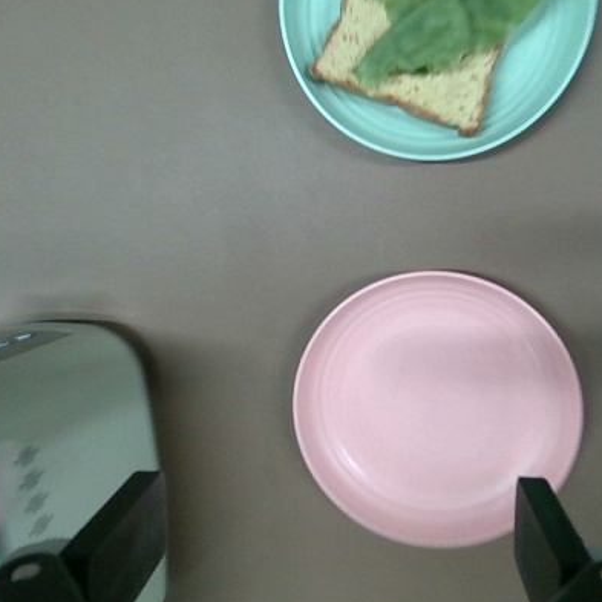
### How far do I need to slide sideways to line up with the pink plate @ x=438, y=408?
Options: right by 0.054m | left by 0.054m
right by 0.054m

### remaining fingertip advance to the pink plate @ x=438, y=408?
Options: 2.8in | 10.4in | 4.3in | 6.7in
10.4in

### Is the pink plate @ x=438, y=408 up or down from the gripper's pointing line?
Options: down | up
down

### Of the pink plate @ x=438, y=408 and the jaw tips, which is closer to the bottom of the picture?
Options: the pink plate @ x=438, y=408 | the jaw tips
the jaw tips

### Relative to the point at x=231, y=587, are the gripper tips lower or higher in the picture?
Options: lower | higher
higher

